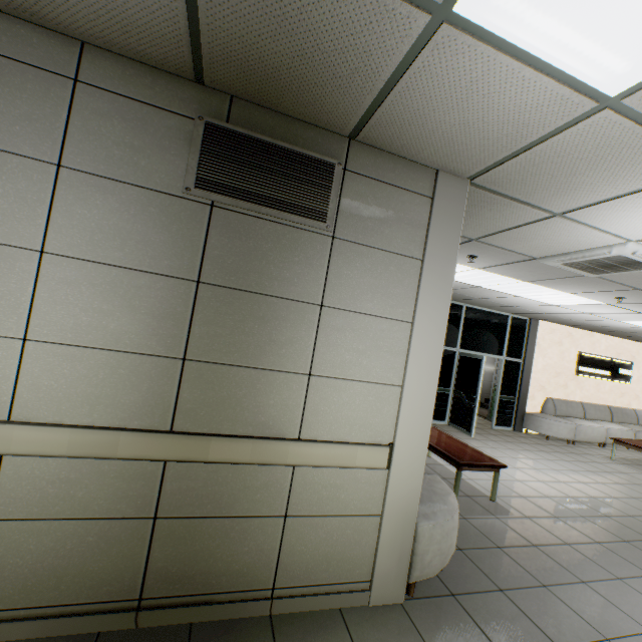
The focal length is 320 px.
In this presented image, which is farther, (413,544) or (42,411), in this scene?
(413,544)

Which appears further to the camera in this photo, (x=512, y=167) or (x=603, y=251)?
(x=603, y=251)

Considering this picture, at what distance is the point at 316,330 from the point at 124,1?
193 cm

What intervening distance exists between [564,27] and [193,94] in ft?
6.22

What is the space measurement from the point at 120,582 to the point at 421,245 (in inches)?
116

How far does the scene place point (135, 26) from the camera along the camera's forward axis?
162 centimetres

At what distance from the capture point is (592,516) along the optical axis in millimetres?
4500

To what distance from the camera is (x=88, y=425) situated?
181 centimetres

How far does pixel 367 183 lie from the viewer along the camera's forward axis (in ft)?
7.60

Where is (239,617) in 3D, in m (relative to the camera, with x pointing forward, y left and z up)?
(2.10, 0.53, -1.94)

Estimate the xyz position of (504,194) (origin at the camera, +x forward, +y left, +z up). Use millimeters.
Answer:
(2666, -1520, 1054)

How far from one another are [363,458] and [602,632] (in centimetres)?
235

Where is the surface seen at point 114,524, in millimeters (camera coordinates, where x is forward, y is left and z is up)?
(1895, 1217, -1199)

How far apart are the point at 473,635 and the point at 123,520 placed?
98.3 inches

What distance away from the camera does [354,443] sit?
227cm

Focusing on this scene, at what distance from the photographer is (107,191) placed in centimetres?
185

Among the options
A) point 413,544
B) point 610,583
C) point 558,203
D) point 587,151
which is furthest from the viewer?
point 610,583

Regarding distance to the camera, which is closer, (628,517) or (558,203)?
(558,203)

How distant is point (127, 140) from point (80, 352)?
1253 mm

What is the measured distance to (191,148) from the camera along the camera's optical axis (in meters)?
1.95

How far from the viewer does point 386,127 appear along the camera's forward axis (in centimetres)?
206

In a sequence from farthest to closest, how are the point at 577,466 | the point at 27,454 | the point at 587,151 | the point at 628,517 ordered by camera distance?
the point at 577,466
the point at 628,517
the point at 587,151
the point at 27,454

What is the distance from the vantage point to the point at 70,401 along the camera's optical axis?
71.5 inches
